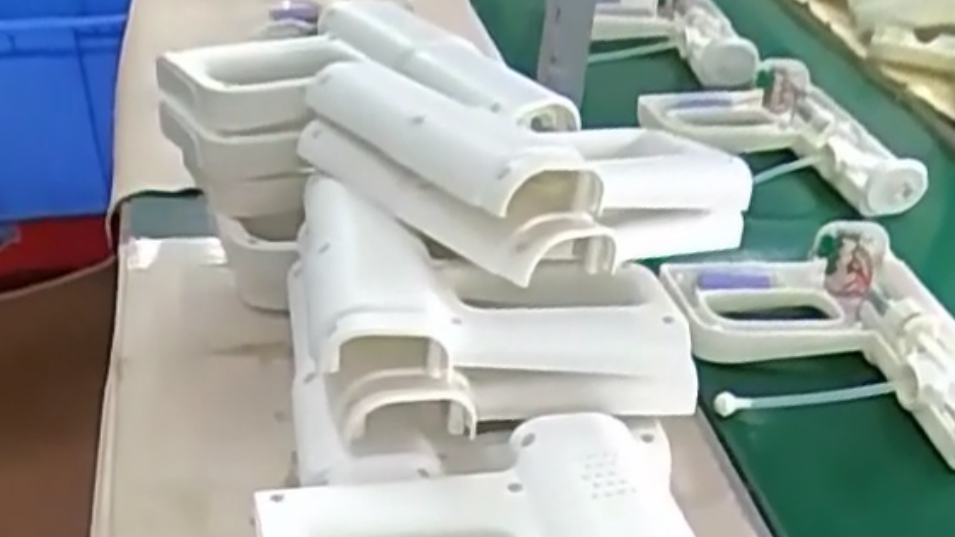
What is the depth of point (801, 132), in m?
0.929
